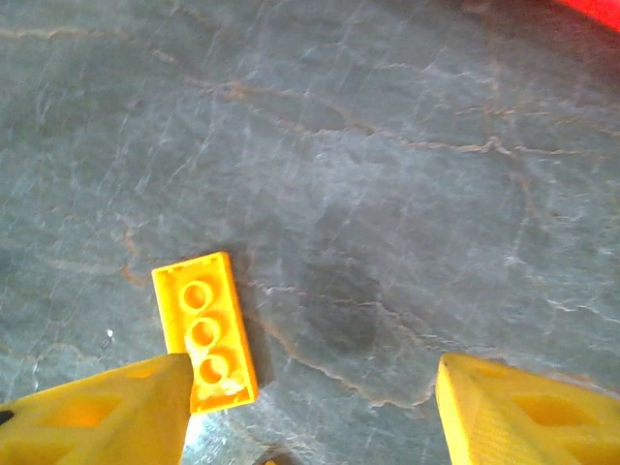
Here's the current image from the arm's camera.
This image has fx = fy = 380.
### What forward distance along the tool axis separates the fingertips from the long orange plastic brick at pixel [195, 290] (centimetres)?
6.9 cm

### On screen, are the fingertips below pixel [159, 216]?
yes

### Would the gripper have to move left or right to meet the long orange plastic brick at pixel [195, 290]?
left

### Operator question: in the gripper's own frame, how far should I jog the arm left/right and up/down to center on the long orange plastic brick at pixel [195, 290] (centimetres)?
5.3 cm left, 2.4 cm down

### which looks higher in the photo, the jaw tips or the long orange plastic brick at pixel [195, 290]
the long orange plastic brick at pixel [195, 290]

